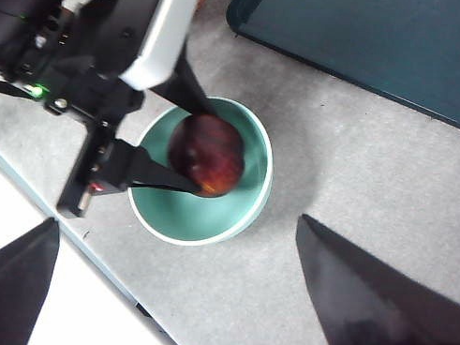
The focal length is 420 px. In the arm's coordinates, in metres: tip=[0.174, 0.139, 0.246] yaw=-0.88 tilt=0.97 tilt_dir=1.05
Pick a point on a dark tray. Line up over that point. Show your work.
Dark tray: pixel (395, 8)
Going straight down, the gripper lands at: (319, 312)
Error right in the picture ~ 0.100 m
Error up in the picture ~ 0.233 m
Picture right, in the arm's axes = (cos(yaw), sin(yaw)) = (cos(-0.88), sin(-0.88)) = (0.637, -0.771)
Picture up, in the arm's axes = (-sin(yaw), cos(yaw)) = (0.771, 0.637)
Move = error right * picture right + error up * picture up = 0.100 * (0.637, -0.771) + 0.233 * (0.771, 0.637) = (0.243, 0.071) m
New position = tip + move = (0.174, 0.139) + (0.243, 0.071) = (0.417, 0.210) m
Length of the move = sqrt(0.243**2 + 0.071**2) = 0.253 m
Lined up to begin with (within 0.02 m)? 0.253 >= 0.02, so no
